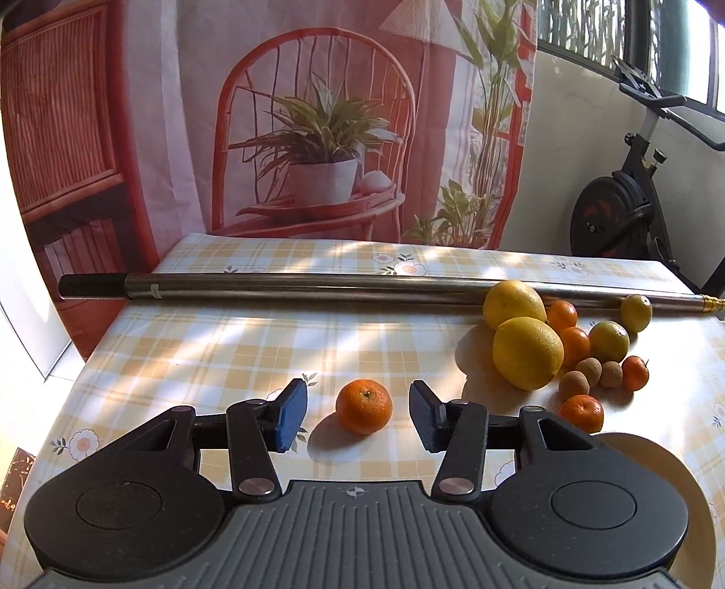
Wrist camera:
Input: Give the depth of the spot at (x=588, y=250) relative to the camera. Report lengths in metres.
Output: Roughly 1.17 metres.
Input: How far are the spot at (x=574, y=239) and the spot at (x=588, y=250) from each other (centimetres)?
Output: It's about 12 centimetres.
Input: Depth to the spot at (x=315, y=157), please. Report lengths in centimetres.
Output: Approximately 56 centimetres.
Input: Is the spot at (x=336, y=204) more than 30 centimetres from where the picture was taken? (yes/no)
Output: Yes
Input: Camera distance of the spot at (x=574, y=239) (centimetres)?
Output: Estimated at 127 centimetres.
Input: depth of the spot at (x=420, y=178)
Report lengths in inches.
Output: Maybe 29 inches.
